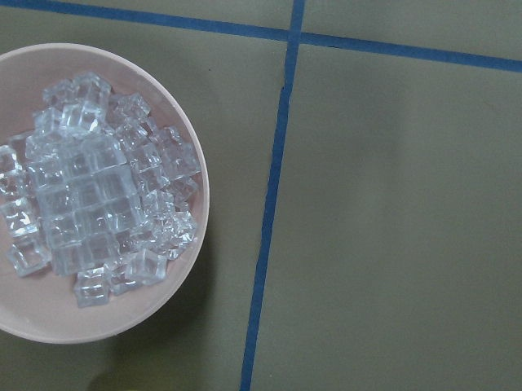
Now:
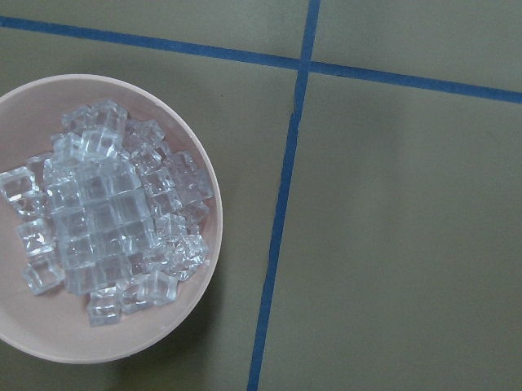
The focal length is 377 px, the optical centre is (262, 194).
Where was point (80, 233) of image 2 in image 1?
[65, 212]
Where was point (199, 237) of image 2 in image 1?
[188, 214]
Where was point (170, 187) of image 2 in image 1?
[156, 163]
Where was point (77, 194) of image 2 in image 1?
[61, 171]
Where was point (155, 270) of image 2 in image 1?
[143, 248]
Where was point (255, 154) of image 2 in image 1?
[245, 130]
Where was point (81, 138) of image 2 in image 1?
[63, 113]
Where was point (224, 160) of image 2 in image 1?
[214, 137]
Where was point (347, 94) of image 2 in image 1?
[340, 66]
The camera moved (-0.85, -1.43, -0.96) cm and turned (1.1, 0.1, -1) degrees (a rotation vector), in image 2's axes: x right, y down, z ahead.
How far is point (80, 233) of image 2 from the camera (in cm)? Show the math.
In image 1: (65, 212)
Lens distortion: small
Corrected for the turn = (65, 212) rotated by (-1.1, -0.1, 1) degrees = (64, 216)
Disparity in y = 216 - 233 = -17 px
Pixels from centre = 216 - 194 = 22 px
Depth = (focal length * move down - pixels from centre * move ahead) / disparity = (377 * (-1.43) - 22 * (-0.96)) / (-17) = (-539.11 - (-21.12)) / (-17) = -517.99 / (-17) = 30.5 cm
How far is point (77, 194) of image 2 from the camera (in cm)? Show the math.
In image 1: (61, 171)
Lens distortion: small
Corrected for the turn = (61, 171) rotated by (-1.1, -0.1, 1) degrees = (61, 175)
Disparity in y = 175 - 194 = -19 px
Pixels from centre = 175 - 194 = -19 px
Depth = (focal length * move down - pixels from centre * move ahead) / disparity = (377 * (-1.43) - (-19) * (-0.96)) / (-19) = (-539.11 - 18.24) / (-19) = -557.35 / (-19) = 29.3 cm
